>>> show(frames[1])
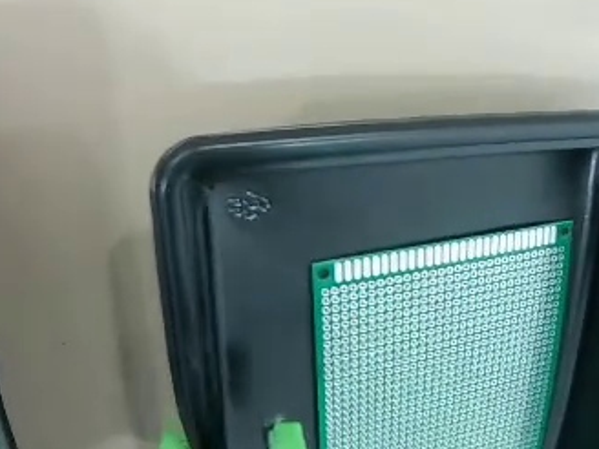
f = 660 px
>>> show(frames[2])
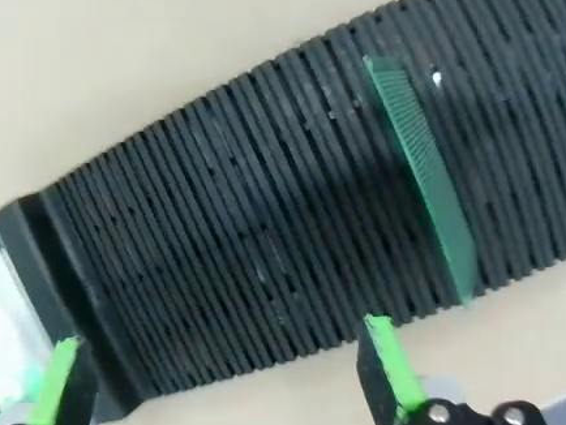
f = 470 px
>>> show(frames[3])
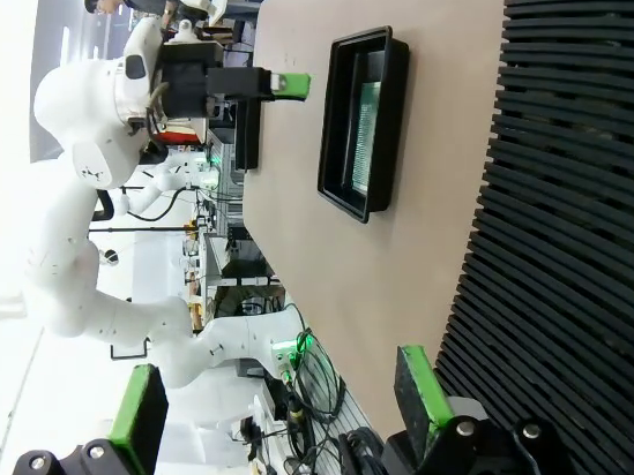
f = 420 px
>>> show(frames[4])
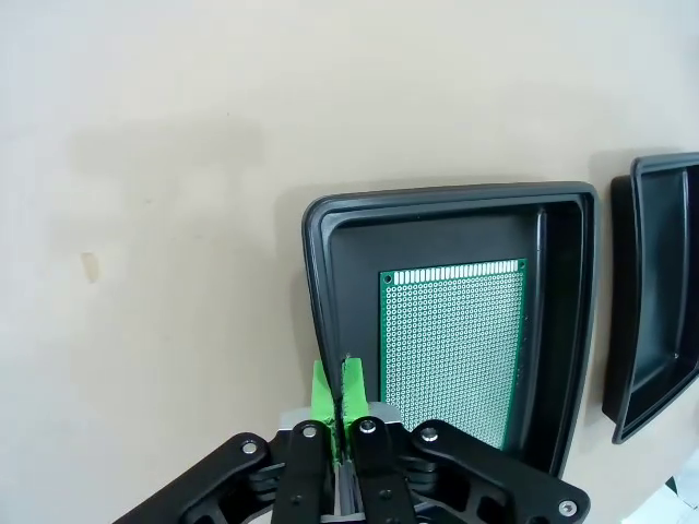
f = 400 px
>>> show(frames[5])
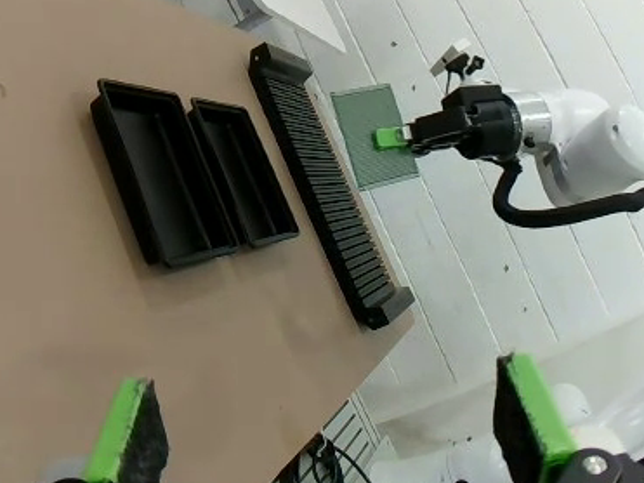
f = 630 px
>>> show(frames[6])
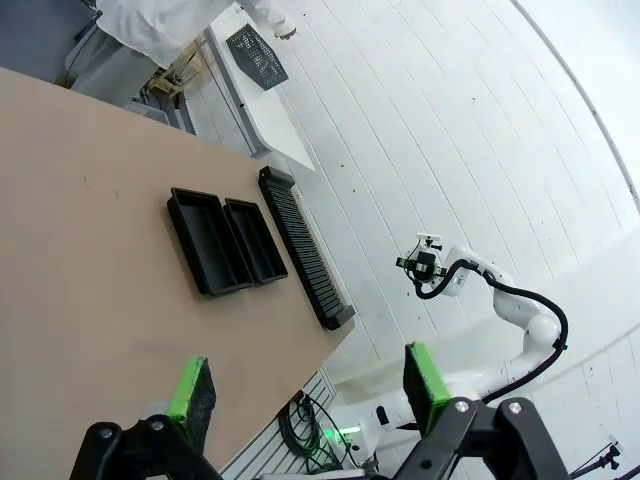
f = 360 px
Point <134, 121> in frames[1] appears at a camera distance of 144 millimetres.
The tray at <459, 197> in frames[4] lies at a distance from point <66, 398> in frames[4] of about 185 millimetres.
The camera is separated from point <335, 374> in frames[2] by 314 millimetres.
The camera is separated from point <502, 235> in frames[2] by 260 millimetres.
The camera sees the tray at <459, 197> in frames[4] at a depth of 137 millimetres.
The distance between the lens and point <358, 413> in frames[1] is 181 millimetres.
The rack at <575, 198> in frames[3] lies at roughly 191 millimetres from the camera.
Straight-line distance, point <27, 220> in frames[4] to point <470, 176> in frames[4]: 193 millimetres.
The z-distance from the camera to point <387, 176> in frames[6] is 2098 millimetres.
